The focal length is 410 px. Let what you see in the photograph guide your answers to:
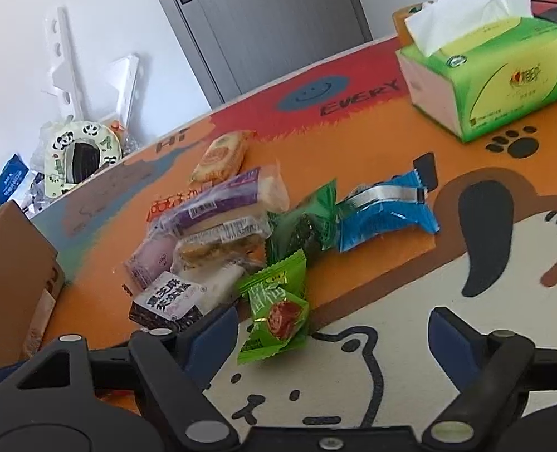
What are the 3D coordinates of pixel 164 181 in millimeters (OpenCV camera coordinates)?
(-132, -50, 466)

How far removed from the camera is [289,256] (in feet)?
0.770

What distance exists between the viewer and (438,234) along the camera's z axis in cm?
22.9

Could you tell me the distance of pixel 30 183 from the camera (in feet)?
6.086

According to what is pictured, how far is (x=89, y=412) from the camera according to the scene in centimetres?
6.0

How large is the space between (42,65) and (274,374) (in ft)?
6.688

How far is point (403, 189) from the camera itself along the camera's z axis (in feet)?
0.766

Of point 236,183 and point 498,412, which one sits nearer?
point 498,412

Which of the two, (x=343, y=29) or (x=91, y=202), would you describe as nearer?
(x=91, y=202)

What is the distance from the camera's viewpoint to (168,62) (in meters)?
1.786

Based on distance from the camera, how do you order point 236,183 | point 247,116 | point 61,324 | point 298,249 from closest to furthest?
point 298,249, point 236,183, point 61,324, point 247,116

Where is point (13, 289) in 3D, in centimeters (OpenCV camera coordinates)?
(-22.5, 5.4, 29.6)

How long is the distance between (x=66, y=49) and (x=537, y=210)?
1978 millimetres

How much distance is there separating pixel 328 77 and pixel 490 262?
38.7cm

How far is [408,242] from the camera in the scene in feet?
0.766

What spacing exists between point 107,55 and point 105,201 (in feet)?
5.039

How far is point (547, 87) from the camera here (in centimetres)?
26.0

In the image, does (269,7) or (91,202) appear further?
(269,7)

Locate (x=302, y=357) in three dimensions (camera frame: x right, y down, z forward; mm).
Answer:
(11, 67, 204)

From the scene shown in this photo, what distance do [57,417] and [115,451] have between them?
14 mm

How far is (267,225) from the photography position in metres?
0.252

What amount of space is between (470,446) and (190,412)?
0.045 m

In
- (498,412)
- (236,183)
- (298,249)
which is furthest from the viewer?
(236,183)
